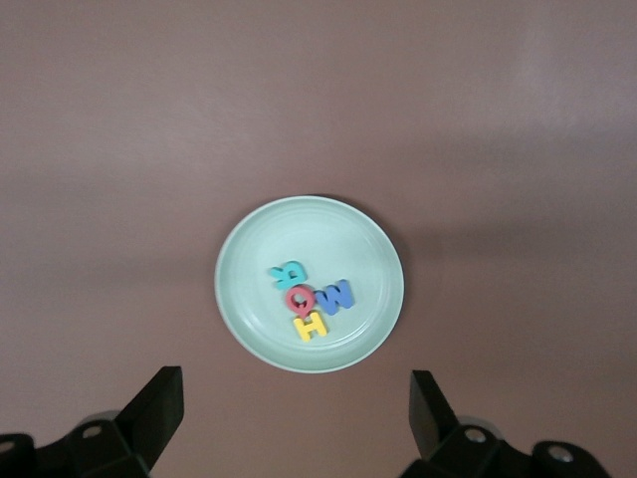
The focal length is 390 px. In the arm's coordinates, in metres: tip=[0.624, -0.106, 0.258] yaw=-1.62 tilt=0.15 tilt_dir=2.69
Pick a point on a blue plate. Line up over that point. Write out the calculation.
Blue plate: pixel (315, 231)
Where the gripper would land: (325, 247)
Offset right in the image ≈ -0.011 m
Offset up in the image ≈ 0.017 m
Image right, in the arm's axes = (cos(yaw), sin(yaw)) = (cos(-1.62), sin(-1.62)) = (-0.049, -0.999)
Image up, in the arm's axes = (-sin(yaw), cos(yaw)) = (0.999, -0.049)
Move = offset right · image right + offset up · image up = -0.011 · (-0.049, -0.999) + 0.017 · (0.999, -0.049) = (0.018, 0.010) m
Goal = tip + move = (0.624, -0.106) + (0.018, 0.010) = (0.642, -0.096) m
Distance to move = √(0.018² + 0.010²) = 0.021 m
Lined up before the move (within 0.02 m)? 0.021 ≥ 0.02, so no
